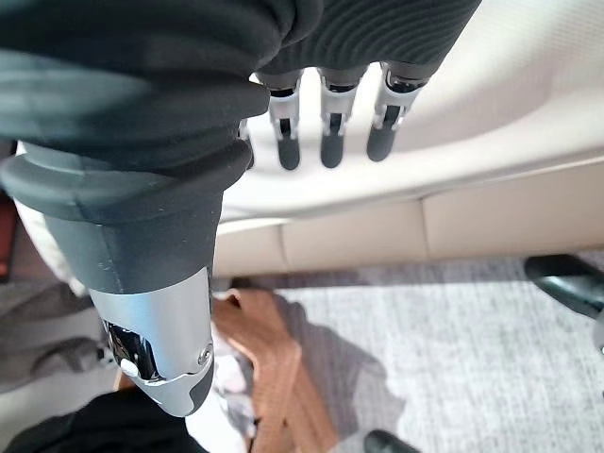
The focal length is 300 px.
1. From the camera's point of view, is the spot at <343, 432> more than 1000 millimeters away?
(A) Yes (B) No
B
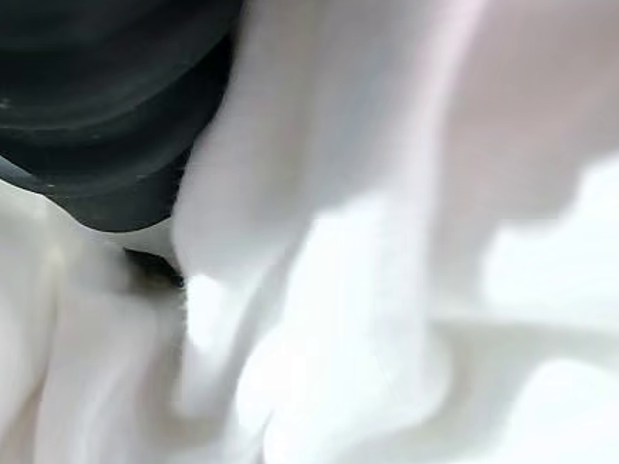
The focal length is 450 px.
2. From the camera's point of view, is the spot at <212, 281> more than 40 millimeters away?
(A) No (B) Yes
B
